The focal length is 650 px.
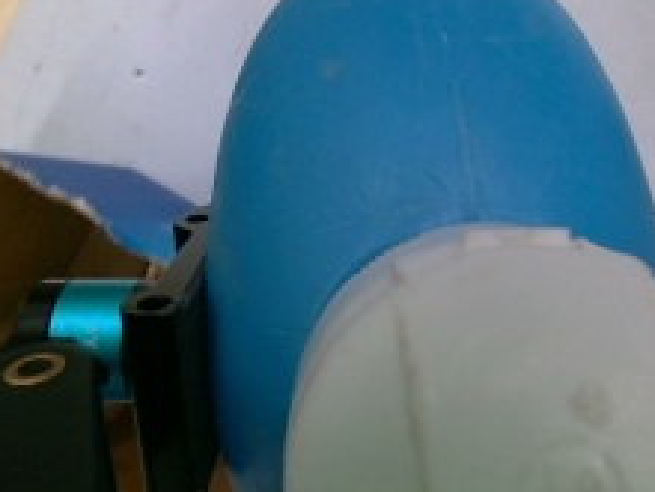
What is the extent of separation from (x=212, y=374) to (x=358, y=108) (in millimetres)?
41

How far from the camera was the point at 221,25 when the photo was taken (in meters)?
0.417

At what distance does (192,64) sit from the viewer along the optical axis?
16.62 inches

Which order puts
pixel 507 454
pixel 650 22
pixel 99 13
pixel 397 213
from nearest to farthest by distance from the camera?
pixel 507 454
pixel 397 213
pixel 650 22
pixel 99 13

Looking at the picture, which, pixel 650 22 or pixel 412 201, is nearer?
pixel 412 201

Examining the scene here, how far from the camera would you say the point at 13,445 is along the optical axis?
0.063 m

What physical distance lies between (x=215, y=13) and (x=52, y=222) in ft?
0.542

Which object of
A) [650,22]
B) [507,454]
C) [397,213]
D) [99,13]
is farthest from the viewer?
[99,13]

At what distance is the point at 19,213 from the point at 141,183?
0.069 m

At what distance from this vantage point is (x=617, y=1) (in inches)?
15.26

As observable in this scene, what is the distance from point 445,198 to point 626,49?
1.237ft

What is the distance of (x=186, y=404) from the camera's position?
0.084 metres

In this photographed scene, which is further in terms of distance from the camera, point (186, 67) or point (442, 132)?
point (186, 67)

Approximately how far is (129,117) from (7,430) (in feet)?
1.285

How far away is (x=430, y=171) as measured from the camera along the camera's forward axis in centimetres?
7.7

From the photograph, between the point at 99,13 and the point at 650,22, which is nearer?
the point at 650,22

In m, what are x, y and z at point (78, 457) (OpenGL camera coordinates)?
(-0.023, -0.020, -0.062)

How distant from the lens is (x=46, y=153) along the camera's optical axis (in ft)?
1.439

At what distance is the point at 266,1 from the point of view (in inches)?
16.26

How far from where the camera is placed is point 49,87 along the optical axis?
435 mm

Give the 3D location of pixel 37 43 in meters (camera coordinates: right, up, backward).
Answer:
(-0.191, 0.134, -0.433)

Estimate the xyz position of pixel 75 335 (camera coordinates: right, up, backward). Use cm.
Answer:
(-3.3, -1.2, -8.6)
